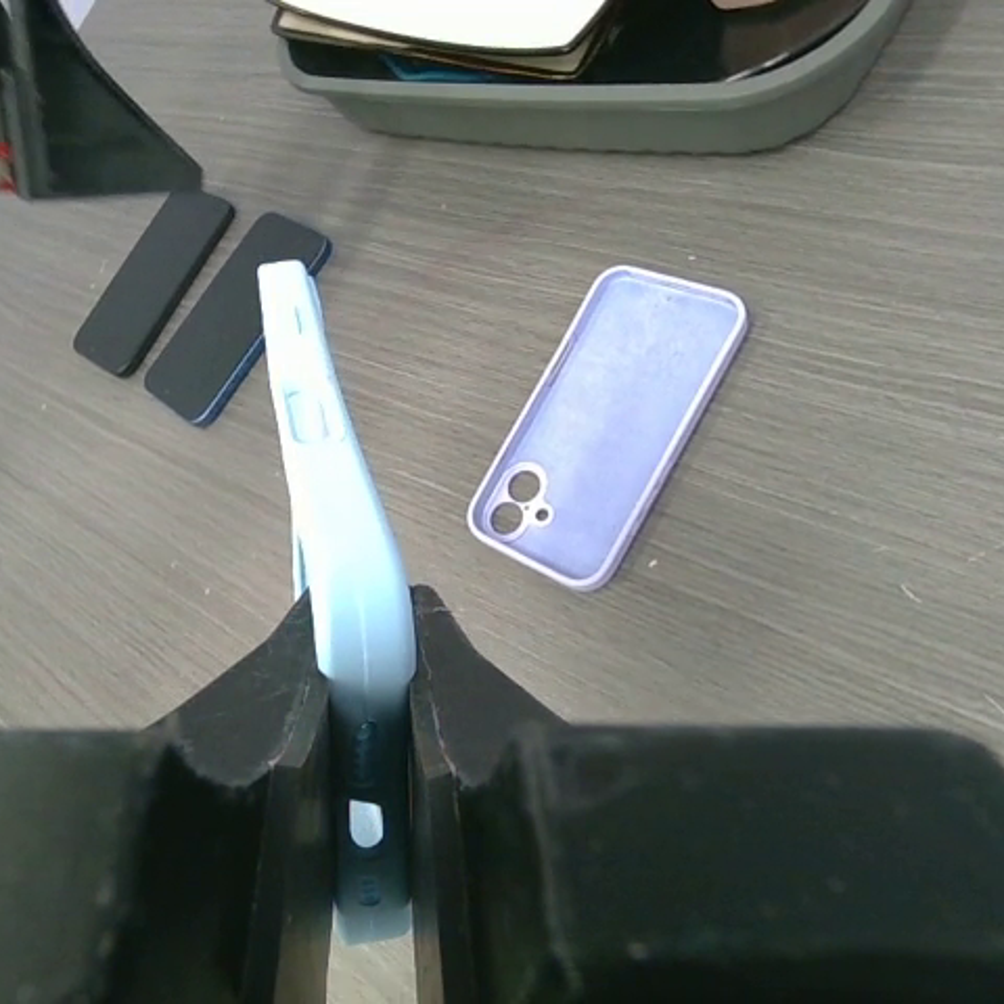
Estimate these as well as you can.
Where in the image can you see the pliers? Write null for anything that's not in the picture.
null
I want to know how far the lilac case is from the camera. Roughly is fine. Write numbers in words. Write null for anything that's not in the picture.
Thirty-eight centimetres.
Find the light blue case and give the pixel. Write null for anything that's not in the picture.
(333,482)
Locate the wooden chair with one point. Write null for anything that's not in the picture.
null
